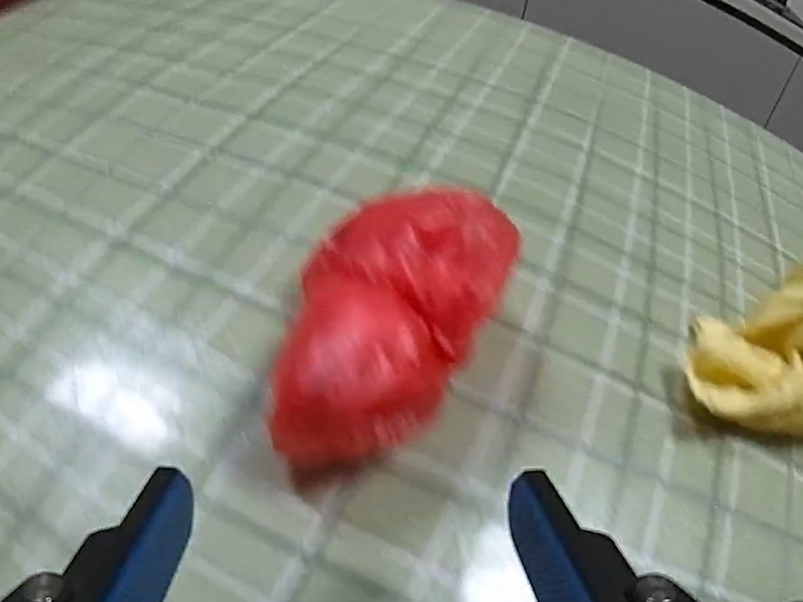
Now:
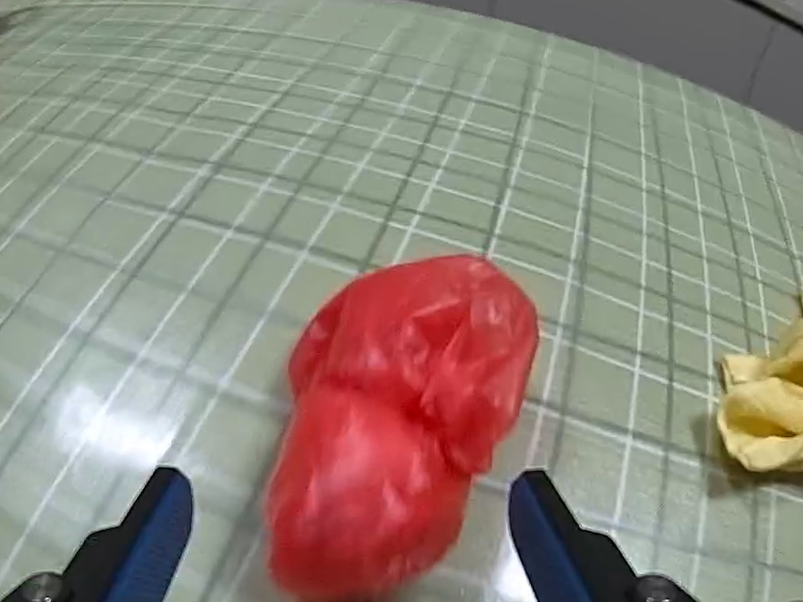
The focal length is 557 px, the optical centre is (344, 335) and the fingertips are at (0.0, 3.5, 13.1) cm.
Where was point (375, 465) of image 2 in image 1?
[372, 334]
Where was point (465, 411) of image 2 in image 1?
[453, 304]
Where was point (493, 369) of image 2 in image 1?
[479, 273]
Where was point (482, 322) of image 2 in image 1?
[474, 239]
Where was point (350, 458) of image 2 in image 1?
[350, 329]
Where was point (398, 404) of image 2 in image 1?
[395, 289]
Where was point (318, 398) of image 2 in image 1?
[326, 286]
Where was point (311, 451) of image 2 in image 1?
[317, 327]
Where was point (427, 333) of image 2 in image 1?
[425, 240]
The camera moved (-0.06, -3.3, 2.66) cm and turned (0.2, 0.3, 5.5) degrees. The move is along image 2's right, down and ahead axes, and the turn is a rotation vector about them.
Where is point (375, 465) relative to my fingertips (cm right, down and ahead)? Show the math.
Match in image 1: (372, 334)
Lens distortion: small
Without the rotation = (372, 334) rotated by (-0.2, -0.3, -5.5) degrees = (369, 333)
Parallax in y = 333 − 465 = -132 px
Pixels from centre = 333 − 335 = -2 px
Depth = (focal length × move down − pixels from centre × move ahead) ÷ parallax = (557 × (-3.3) − (-2) × 2.66) ÷ (-132) = (-1838.1 − (-5.32)) ÷ (-132) = -1832.78 ÷ (-132) = 13.9 cm
Right of the camera = (x − centre x) × depth ÷ focal length = (375 − 344) × 13.9 ÷ 557 = 0.8 cm
Down from the camera = (y − centre y) × depth ÷ focal length = (465 − 335) × 13.9 ÷ 557 = 3.2 cm
From the fingertips = (right, down, depth) − fingertips = (0.8, 3.2, 13.9) − (0.0, 3.5, 13.1) = (0.8, -0.3, 0.8) cm
Between the fingers? maybe
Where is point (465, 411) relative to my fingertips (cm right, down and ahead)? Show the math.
Match in image 1: (453, 304)
Lens distortion: small
Without the rotation = (453, 304) rotated by (-0.2, -0.3, -5.5) degrees = (447, 296)
Parallax in y = 296 − 411 = -115 px
Pixels from centre = 296 − 335 = -39 px
Depth = (focal length × move down − pixels from centre × move ahead) ÷ parallax = (557 × (-3.3) − (-39) × 2.66) ÷ (-115) = (-1838.1 − (-103.74)) ÷ (-115) = -1734.36 ÷ (-115) = 15.1 cm
Right of the camera = (x − centre x) × depth ÷ focal length = (465 − 344) × 15.1 ÷ 557 = 3.3 cm
Down from the camera = (y − centre y) × depth ÷ focal length = (411 − 335) × 15.1 ÷ 557 = 2.1 cm
From the fingertips = (right, down, depth) − fingertips = (3.3, 2.1, 15.1) − (0.0, 3.5, 13.1) = (3.3, -1.4, 2.0) cm
Between the fingers? no
